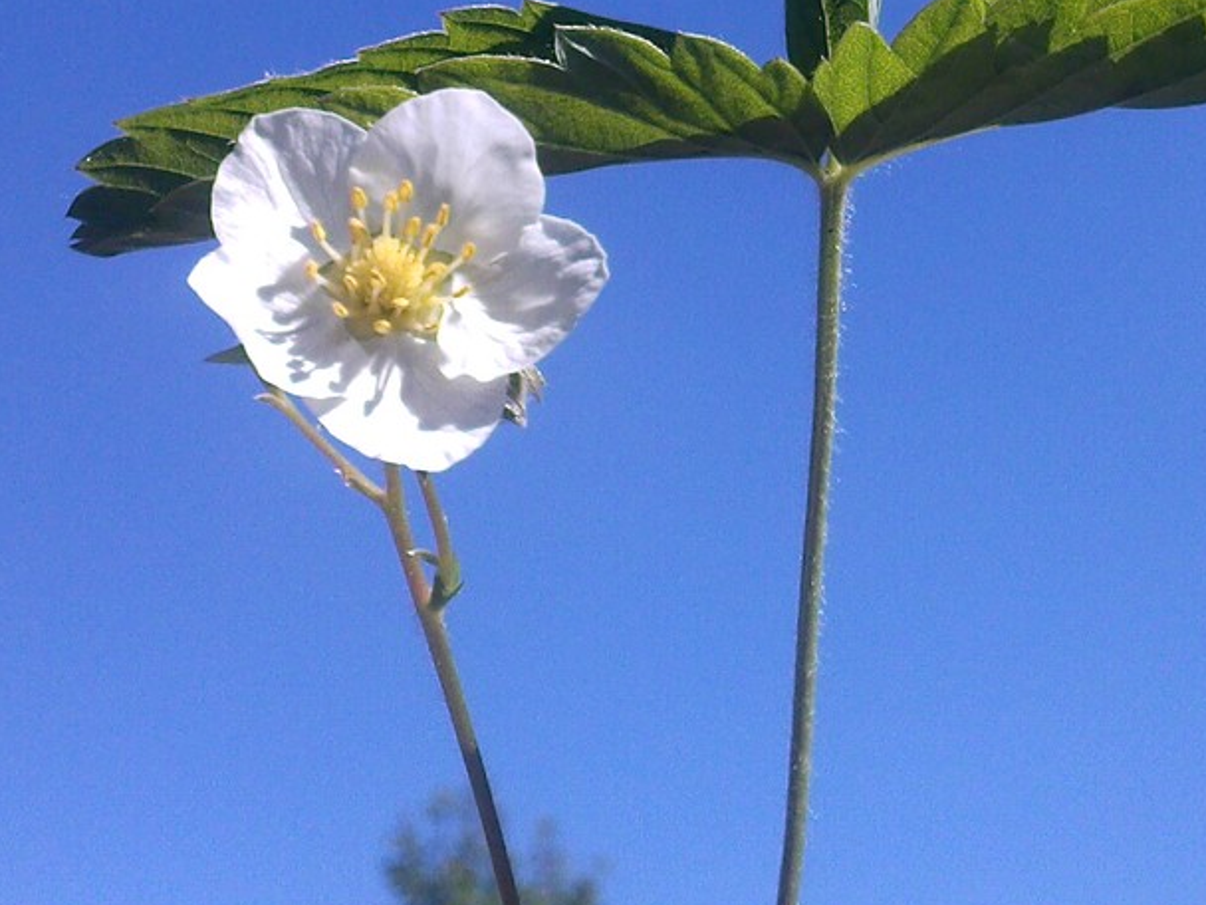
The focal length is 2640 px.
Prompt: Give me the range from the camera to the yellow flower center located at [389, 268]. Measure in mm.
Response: Approximately 128 mm.

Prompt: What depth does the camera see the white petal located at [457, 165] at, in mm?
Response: 129 mm.

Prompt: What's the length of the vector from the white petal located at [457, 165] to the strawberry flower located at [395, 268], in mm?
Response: 6 mm or so.

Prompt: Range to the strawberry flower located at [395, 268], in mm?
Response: Its depth is about 128 mm.

